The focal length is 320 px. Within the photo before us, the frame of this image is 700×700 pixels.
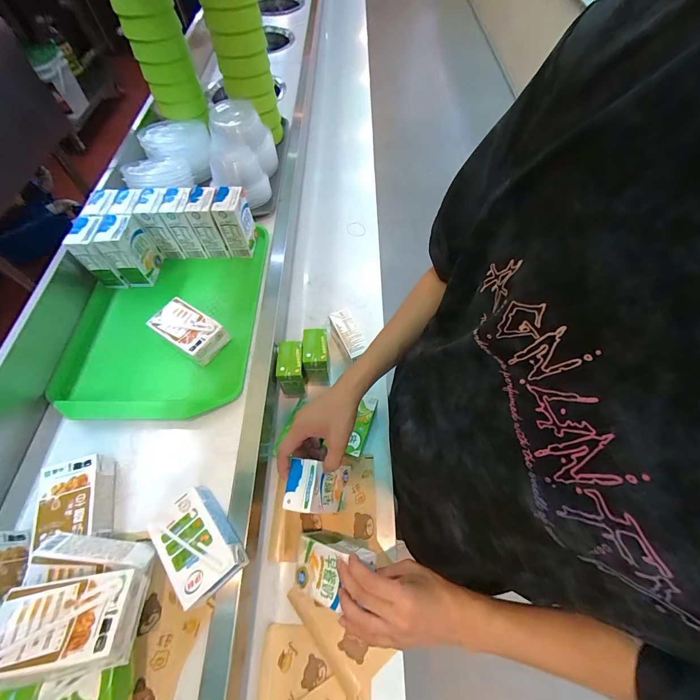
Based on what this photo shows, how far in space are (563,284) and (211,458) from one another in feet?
1.508

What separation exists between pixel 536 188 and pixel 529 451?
174 millimetres

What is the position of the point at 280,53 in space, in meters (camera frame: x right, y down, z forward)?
(-0.238, -1.017, 1.105)

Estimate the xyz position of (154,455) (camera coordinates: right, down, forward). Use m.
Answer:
(-0.278, 0.150, 0.458)

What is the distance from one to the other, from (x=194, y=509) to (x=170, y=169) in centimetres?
62.0

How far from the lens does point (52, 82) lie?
1.771 m

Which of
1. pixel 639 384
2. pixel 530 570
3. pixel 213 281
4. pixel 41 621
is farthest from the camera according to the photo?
pixel 213 281

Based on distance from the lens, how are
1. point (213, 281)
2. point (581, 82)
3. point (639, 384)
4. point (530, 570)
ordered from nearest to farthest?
point (639, 384) < point (581, 82) < point (530, 570) < point (213, 281)

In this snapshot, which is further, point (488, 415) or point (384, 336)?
point (384, 336)

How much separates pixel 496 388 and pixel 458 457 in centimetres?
7.1

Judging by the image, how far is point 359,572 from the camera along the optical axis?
1.179ft

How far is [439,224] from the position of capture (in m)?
0.409

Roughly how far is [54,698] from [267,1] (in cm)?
203.1

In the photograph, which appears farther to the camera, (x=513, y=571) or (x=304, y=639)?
(x=304, y=639)

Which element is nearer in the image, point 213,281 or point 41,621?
point 41,621

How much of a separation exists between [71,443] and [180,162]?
555mm

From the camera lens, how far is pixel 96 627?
277 millimetres

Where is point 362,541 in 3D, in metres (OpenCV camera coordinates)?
(0.019, 0.295, 0.495)

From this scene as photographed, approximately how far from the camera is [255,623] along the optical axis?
0.451 metres

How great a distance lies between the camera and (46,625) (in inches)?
10.85

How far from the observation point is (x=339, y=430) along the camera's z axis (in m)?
0.401

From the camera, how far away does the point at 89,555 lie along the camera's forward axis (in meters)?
0.335

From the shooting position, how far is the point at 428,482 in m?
0.325
